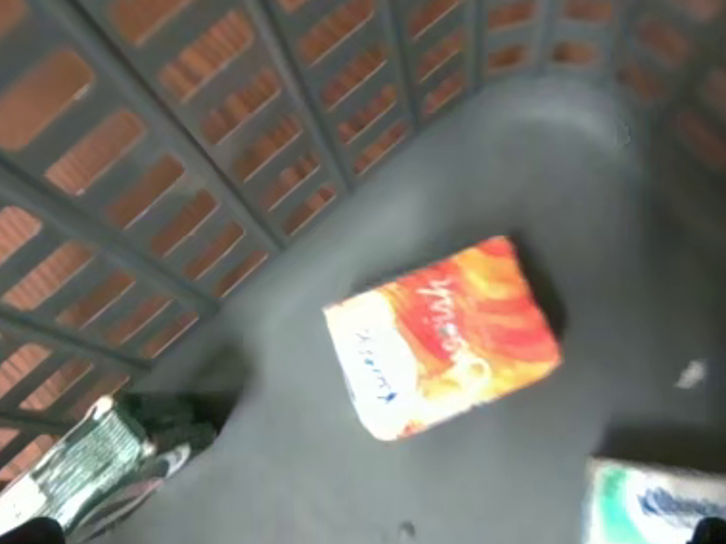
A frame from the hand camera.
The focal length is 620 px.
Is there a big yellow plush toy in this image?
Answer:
No
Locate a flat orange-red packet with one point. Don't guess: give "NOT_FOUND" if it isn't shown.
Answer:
(447,336)
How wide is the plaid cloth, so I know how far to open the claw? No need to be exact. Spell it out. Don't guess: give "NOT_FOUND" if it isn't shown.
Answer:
NOT_FOUND
